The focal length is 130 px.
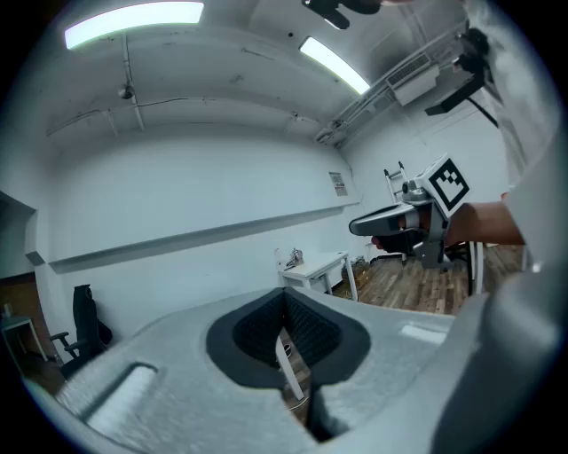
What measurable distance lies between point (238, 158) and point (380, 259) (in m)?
3.64

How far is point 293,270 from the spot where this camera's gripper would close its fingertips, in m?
1.50

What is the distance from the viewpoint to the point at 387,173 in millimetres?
2371

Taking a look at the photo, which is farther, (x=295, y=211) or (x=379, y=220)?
(x=295, y=211)

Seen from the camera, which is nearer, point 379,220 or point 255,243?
point 379,220

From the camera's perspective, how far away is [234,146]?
1689 mm

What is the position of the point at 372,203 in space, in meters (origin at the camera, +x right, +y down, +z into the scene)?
(2.047, -0.478, 2.837)

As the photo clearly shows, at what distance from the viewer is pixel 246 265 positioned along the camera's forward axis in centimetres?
156.3

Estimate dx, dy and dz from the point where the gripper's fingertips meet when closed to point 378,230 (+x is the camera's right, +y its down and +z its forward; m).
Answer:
(0.125, -0.043, 0.060)

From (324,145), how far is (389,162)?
1513 millimetres

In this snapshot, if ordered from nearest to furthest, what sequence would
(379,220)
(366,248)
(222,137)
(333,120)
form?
(379,220) < (222,137) < (333,120) < (366,248)

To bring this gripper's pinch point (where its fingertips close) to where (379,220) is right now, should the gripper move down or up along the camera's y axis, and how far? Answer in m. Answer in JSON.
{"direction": "up", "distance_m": 0.058}

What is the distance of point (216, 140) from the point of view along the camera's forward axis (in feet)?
5.13

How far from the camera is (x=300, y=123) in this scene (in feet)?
7.08

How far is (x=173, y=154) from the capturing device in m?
1.24

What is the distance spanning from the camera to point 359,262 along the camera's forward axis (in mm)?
2287

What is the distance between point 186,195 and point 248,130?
143.9 centimetres

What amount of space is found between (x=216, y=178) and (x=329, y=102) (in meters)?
2.32

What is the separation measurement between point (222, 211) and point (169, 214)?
57.3 centimetres

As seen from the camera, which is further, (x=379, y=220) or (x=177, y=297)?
(x=177, y=297)

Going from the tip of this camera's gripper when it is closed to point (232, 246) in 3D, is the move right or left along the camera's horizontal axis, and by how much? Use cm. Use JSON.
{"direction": "left", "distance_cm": 63.9}

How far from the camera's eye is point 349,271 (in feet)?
5.48

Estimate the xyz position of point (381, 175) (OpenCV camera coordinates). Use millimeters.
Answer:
(2131, -1086, 2533)

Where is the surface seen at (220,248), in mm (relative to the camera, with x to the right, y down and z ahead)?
(-756, 293, 1460)

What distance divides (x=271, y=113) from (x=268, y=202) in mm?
1485

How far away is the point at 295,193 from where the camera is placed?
6.632 feet

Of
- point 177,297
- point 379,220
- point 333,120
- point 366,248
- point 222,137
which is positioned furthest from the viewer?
point 366,248
